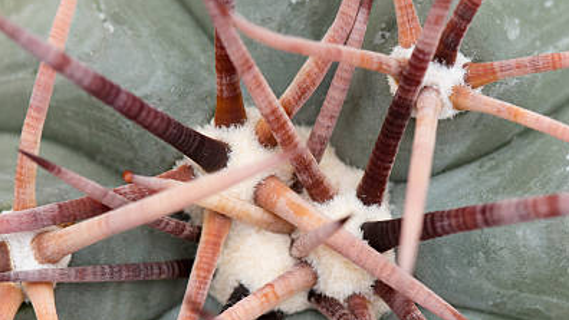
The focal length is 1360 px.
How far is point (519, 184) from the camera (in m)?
0.168
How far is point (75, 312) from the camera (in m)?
0.163
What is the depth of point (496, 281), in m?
0.167
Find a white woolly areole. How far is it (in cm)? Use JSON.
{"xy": [273, 248], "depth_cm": 15.9}
